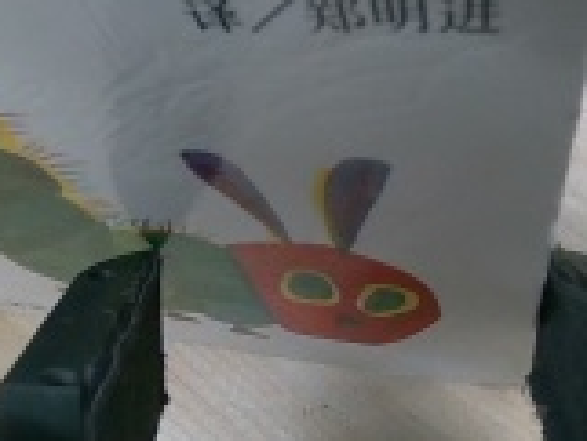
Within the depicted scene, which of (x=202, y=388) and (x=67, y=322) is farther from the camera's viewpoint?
(x=202, y=388)

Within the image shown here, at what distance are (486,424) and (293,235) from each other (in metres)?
0.070

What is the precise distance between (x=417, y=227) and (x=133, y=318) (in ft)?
0.103

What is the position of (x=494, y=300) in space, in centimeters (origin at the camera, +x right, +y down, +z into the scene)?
(2.3, 0.9, 9.2)

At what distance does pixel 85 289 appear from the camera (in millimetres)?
88

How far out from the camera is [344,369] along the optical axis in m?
0.148

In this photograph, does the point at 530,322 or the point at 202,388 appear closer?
the point at 530,322

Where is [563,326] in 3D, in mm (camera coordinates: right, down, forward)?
(31, 12, 93)

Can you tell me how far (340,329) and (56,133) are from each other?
0.055 meters

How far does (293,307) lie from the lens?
11.2 centimetres

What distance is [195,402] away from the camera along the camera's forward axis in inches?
6.02

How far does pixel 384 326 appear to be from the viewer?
10.9 centimetres

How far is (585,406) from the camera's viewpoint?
8.8 cm

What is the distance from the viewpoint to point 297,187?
0.260 ft

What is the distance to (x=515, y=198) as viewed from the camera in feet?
0.239

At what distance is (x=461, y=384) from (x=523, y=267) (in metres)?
0.063

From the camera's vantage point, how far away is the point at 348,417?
0.145 m

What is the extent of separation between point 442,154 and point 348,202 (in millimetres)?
13

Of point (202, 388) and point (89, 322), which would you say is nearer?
point (89, 322)

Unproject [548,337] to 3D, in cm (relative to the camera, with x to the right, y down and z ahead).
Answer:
(3.1, 1.4, 9.6)
